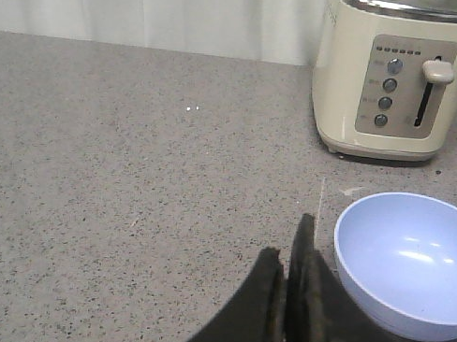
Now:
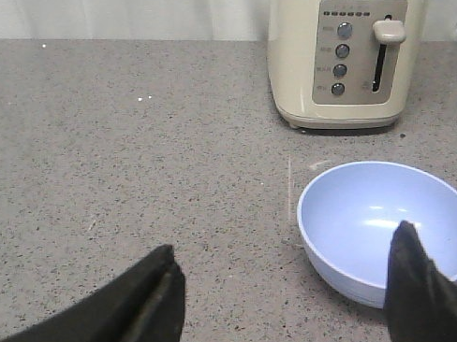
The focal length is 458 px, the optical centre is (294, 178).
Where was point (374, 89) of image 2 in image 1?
[415, 124]
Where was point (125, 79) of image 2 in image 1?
[175, 89]
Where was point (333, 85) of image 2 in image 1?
[377, 116]
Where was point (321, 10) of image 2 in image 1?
[374, 45]
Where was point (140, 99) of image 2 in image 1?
[188, 109]
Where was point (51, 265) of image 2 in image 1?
[93, 255]
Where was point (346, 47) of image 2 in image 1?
[394, 81]
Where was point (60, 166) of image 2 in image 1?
[109, 163]
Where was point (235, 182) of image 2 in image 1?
[272, 198]
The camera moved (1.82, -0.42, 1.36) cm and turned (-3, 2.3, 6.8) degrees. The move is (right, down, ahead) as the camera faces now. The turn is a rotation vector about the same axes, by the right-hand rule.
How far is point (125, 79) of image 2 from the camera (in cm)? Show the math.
Match in image 1: (175, 89)
Lens distortion: small
With the camera's turn undone = (175, 89) rotated by (3, -2.3, -6.8) degrees = (142, 79)
Disparity in x = 142 - 125 = 17 px
Pixels from centre = 142 - 294 = -152 px
Depth = (focal length * move right - pixels from centre * move ahead) / disparity = (458 * 1.82 - (-152) * 1.36) / 17 = (833.56 - (-206.72)) / 17 = 1040.28 / 17 = 61.2 cm
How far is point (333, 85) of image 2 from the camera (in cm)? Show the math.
Match in image 1: (377, 116)
Lens distortion: small
With the camera's turn undone = (377, 116) rotated by (3, -2.3, -6.8) degrees = (349, 84)
Disparity in x = 349 - 333 = 16 px
Pixels from centre = 349 - 294 = 55 px
Depth = (focal length * move right - pixels from centre * move ahead) / disparity = (458 * 1.82 - 55 * 1.36) / 16 = (833.56 - 74.8) / 16 = 758.76 / 16 = 47.4 cm
